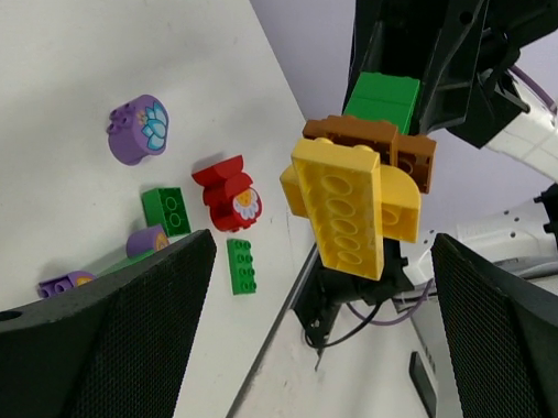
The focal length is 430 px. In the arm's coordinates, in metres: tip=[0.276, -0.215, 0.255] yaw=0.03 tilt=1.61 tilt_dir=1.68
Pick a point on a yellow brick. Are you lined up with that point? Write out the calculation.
Yellow brick: at (337, 175)
Spot straight below the gripper: left of the image
Error right in the image ≈ -0.002 m
Error up in the image ≈ 0.026 m
Image right, in the arm's axes = (cos(yaw), sin(yaw)) = (cos(0.03), sin(0.03)) = (1.000, 0.030)
Image up, in the arm's axes = (-sin(yaw), cos(yaw)) = (-0.030, 1.000)
Move = error right * image right + error up * image up = -0.002 * (1.000, 0.030) + 0.026 * (-0.030, 1.000) = (-0.003, 0.026) m
Target = tip + move = (0.276, -0.215) + (-0.003, 0.026) = (0.273, -0.189) m
Length of the move = sqrt((-0.003)^2 + 0.026^2) = 0.026 m
Lined up (within 0.02 m)? 0.026 >= 0.02, so no
